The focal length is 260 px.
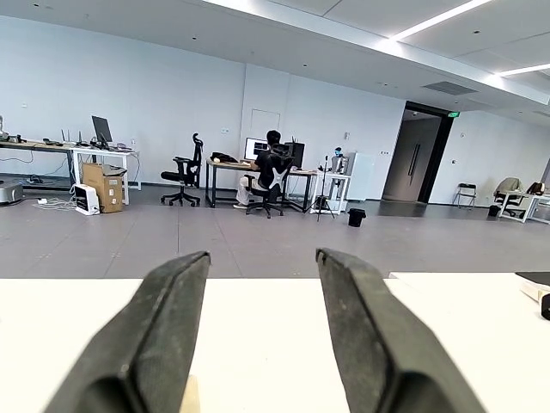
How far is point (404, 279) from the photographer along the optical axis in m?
0.540

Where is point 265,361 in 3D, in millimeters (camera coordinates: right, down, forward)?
(-7, 153, 297)

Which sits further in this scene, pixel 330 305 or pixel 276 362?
pixel 276 362

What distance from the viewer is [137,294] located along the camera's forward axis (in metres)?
0.067

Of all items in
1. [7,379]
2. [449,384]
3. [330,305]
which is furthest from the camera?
[7,379]

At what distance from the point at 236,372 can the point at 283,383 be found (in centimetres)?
5.1

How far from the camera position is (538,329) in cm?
41.5

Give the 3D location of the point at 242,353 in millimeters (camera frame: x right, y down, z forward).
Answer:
(-34, 147, 306)

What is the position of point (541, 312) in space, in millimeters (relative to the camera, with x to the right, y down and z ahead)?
(474, 149, 448)

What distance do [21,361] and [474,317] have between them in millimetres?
625

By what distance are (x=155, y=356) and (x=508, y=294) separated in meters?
0.699

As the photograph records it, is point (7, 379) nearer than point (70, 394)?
No

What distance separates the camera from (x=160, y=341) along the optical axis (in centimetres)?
6.1

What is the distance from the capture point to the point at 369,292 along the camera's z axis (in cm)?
6.6

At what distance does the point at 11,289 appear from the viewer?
0.356 metres

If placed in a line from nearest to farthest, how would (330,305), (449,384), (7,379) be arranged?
1. (449,384)
2. (330,305)
3. (7,379)

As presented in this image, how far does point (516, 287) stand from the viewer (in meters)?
0.561

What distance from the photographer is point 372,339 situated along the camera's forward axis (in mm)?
59

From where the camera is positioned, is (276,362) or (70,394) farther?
(276,362)

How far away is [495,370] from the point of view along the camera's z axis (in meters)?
0.323

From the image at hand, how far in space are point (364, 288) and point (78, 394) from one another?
6.6 centimetres

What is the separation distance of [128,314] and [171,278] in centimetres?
1.4
